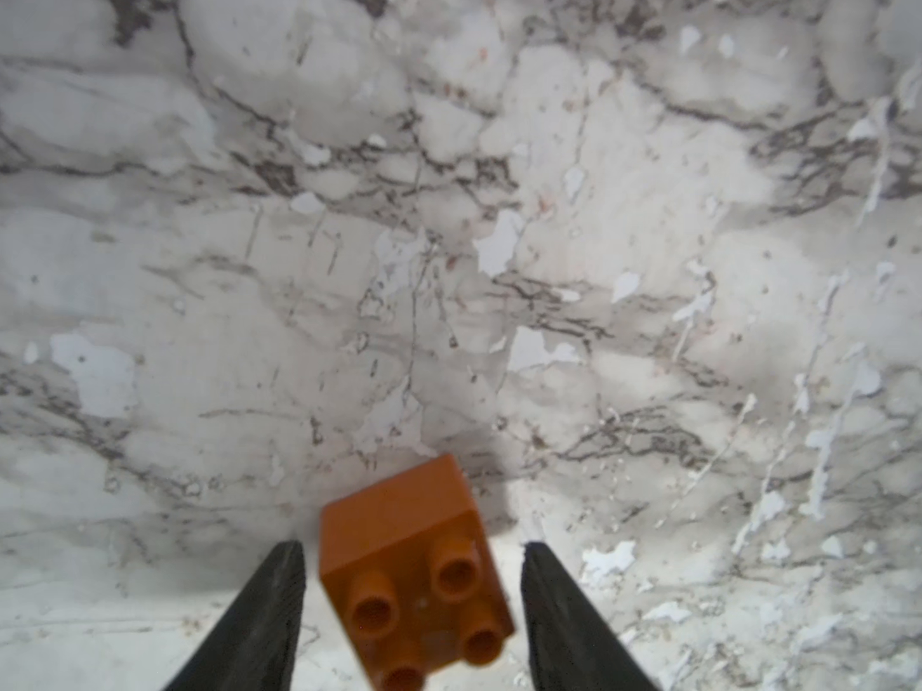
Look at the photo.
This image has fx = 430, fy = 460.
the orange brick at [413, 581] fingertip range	16 millimetres
